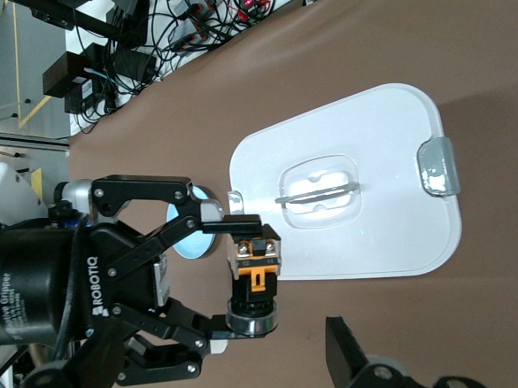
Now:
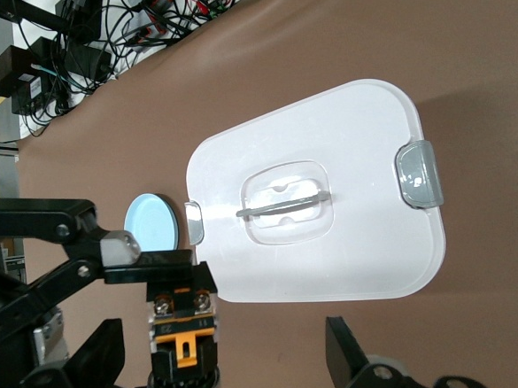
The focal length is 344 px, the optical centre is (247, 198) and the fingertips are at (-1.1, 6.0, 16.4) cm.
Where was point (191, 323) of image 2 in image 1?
[262, 261]
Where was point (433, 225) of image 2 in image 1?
[450, 211]
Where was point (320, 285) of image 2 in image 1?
[347, 263]
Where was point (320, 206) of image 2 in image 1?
[349, 195]
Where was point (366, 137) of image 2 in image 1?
[392, 135]
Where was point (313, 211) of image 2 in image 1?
[343, 199]
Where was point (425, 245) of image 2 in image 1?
[442, 229]
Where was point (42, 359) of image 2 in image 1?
[158, 285]
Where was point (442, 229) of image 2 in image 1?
[458, 215]
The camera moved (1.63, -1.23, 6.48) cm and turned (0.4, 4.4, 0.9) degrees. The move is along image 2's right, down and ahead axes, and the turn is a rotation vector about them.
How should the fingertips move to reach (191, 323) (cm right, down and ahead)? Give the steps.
Match in image 1: (262, 261)
Lens distortion: small
Without the rotation = (262, 261) rotated by (-0.4, -4.4, -0.9) degrees = (237, 263)
Disparity in y = 263 - 323 = -60 px
Pixels from centre = 263 - 198 = 65 px
Depth = (focal length * move down - pixels from centre * move ahead) / disparity = (344 * (-1.23) - 65 * 6.48) / (-60) = (-423.12 - 421.2) / (-60) = -844.32 / (-60) = 14.1 cm
Right of the camera = (x - centre x) * depth / focal length = (191 - 247) * 14.1 / 344 = -2.3 cm
Down from the camera = (y - centre y) * depth / focal length = (323 - 198) * 14.1 / 344 = 5.1 cm
From the fingertips = (right, down, depth) - fingertips = (-2.3, 5.1, 14.1) - (-1.1, 6.0, 16.4) = (-1.2, -0.9, -2.3) cm
Would closing now pinch that exact spot? maybe
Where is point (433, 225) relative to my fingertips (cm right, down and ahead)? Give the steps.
Match in image 1: (450, 211)
Lens distortion: small
Without the rotation = (450, 211) rotated by (-0.4, -4.4, -0.9) degrees = (416, 210)
Disparity in x = 416 - 433 = -17 px
Pixels from centre = 416 - 247 = 169 px
Depth = (focal length * move right - pixels from centre * move ahead) / disparity = (344 * 1.63 - 169 * 6.48) / (-17) = (560.72 - 1095.12) / (-17) = -534.4 / (-17) = 31.4 cm
Right of the camera ~ 17.1 cm
Down from the camera ~ 2.5 cm
From the fingertips = (right, down, depth) - fingertips = (17.1, 2.5, 31.4) - (-1.1, 6.0, 16.4) = (18.2, -3.5, 15.0) cm
Would closing now pinch that exact spot? no
